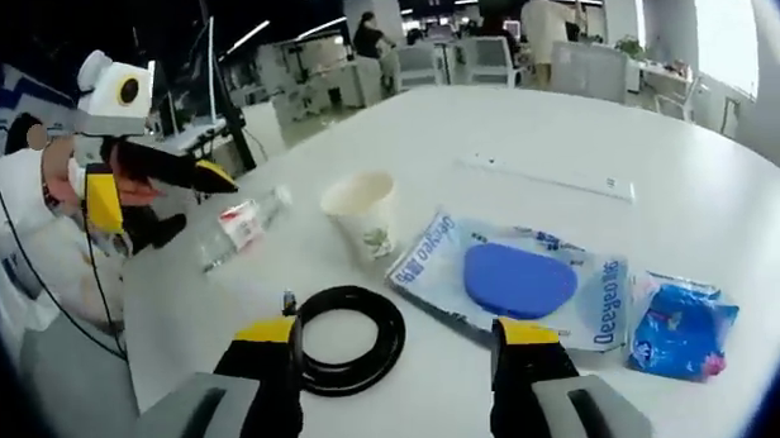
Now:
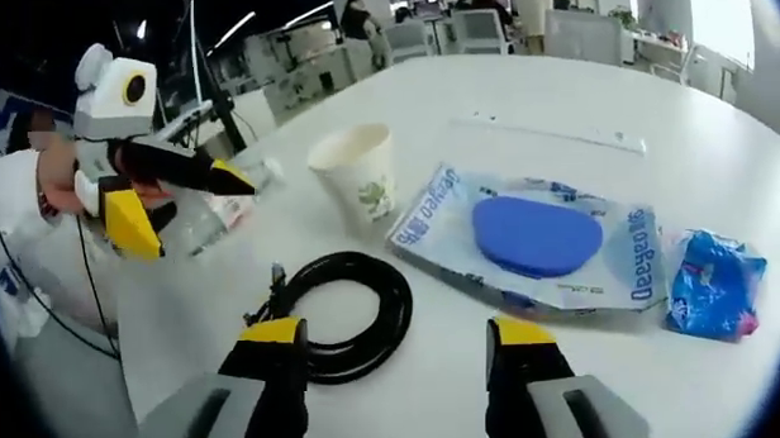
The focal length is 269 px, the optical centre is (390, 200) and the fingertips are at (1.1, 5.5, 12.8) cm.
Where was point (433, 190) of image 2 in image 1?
[430, 235]
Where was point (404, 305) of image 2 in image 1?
[398, 335]
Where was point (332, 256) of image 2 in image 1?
[337, 288]
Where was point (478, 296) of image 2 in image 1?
[461, 332]
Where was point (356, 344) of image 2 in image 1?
[354, 366]
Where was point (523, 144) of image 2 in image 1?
[517, 190]
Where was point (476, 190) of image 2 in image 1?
[469, 236]
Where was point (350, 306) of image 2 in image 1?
[350, 333]
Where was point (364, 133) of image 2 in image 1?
[371, 183]
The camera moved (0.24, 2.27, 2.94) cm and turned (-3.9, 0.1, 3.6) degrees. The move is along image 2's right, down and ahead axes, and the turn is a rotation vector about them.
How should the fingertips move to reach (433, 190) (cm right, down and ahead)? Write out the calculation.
Match in image 1: (430, 235)
Lens distortion: small
Corrected for the turn = (430, 235) rotated by (3.9, -0.1, -3.6) degrees = (431, 214)
Disparity in y = 214 - 190 = 24 px
Pixels from centre = 214 - 200 = 14 px
Depth = (focal length · move down - pixels from centre · move ahead) / disparity = (269 · 2.27 - 14 · 2.94) / 24 = (610.63 - 41.16) / 24 = 569.47 / 24 = 23.7 cm
Right of the camera = (x - centre x) · depth / focal length = (433 - 390) · 23.7 / 269 = 3.8 cm
Down from the camera = (y - centre y) · depth / focal length = (190 - 200) · 23.7 / 269 = -0.9 cm
Offset = (right, down, depth) - fingertips = (3.8, -0.9, 23.7) - (1.1, 5.5, 12.8) = (2.7, -6.4, 10.9) cm
Would closing now pinch that exact spot? no
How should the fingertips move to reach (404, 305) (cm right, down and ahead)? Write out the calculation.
Match in image 1: (398, 335)
Lens distortion: small
Corrected for the turn = (398, 335) rotated by (3.9, -0.1, -3.6) degrees = (405, 312)
Disparity in y = 312 - 305 = 7 px, too small to triangulate
Estimated depth ≈ 16.5 cm
Right of the camera ≈ 0.9 cm
Down from the camera ≈ 6.9 cm
Offset = (right, down, depth) - fingertips = (0.9, 6.9, 16.5) - (1.1, 5.5, 12.8) = (-0.2, 1.4, 3.7) cm
Would closing now pinch that exact spot? no
